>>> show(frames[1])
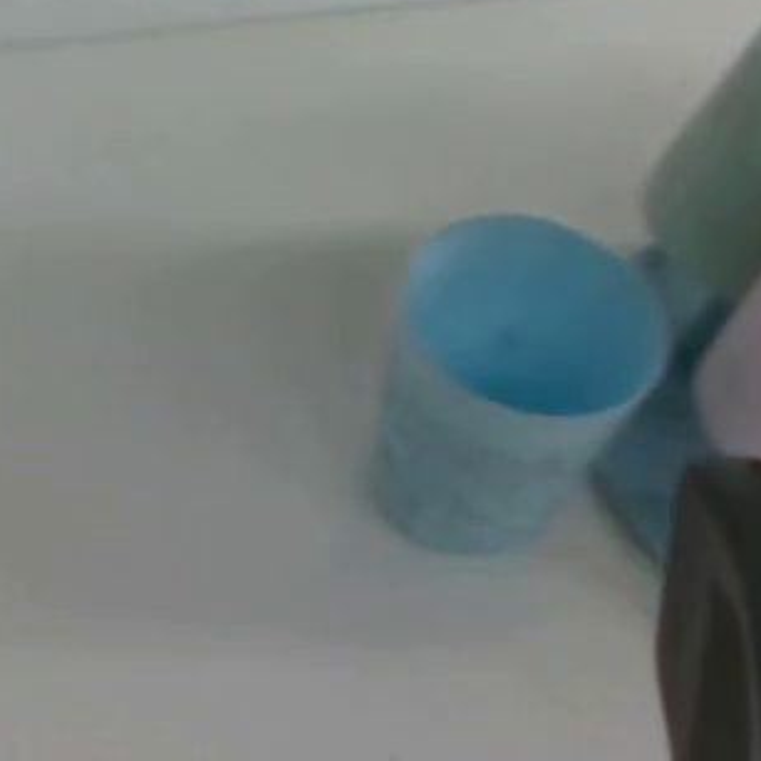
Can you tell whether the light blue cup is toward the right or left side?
Right

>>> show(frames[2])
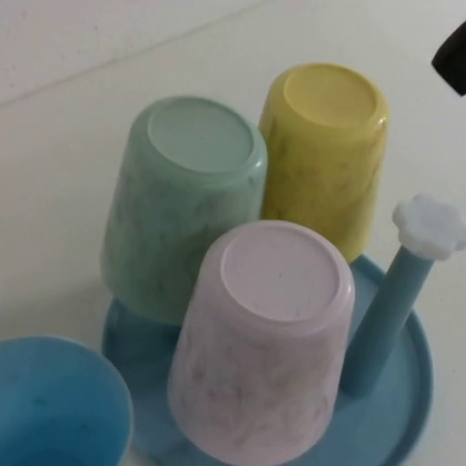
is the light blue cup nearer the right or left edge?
Left

